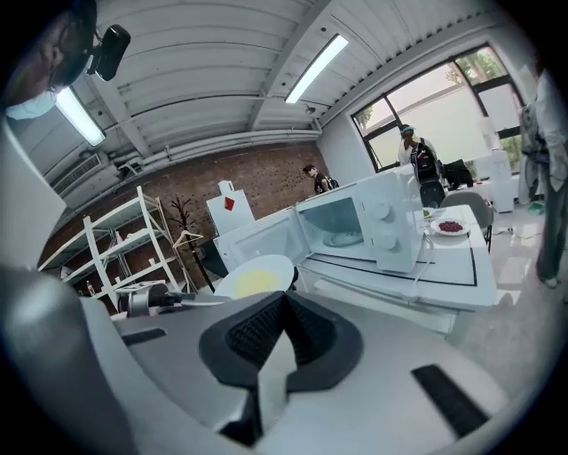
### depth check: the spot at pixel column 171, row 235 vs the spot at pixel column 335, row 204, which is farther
The spot at pixel column 171, row 235

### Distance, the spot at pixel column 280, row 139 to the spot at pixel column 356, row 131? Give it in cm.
165 cm

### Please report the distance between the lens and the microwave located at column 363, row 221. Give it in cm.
31 cm

